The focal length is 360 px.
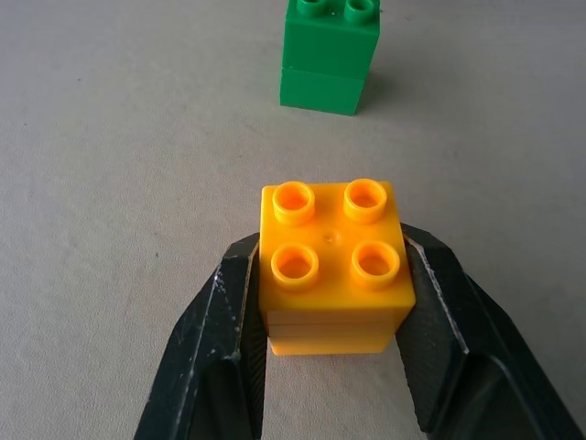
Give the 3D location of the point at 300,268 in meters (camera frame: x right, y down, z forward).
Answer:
(0.002, 0.010, 0.078)

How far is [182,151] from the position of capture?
0.152 meters

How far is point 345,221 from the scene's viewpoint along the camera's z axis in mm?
83

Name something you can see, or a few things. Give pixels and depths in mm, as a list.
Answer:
- yellow cube [333,266]: 78 mm

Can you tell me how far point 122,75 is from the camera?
0.564ft

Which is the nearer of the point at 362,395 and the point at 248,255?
the point at 248,255

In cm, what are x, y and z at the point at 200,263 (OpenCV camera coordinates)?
(-3.2, 1.5, 12.8)

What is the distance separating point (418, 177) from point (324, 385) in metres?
0.091

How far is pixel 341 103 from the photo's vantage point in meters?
0.159

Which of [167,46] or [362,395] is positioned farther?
[167,46]

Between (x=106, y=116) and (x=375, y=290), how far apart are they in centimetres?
14.3

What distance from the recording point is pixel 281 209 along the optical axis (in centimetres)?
8.0

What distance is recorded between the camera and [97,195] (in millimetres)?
140

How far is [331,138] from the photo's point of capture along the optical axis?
0.522ft

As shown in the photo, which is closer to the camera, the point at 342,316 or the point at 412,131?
the point at 342,316

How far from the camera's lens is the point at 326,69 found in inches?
5.66

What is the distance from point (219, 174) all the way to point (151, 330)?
6.4cm

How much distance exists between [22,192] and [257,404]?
0.126 m
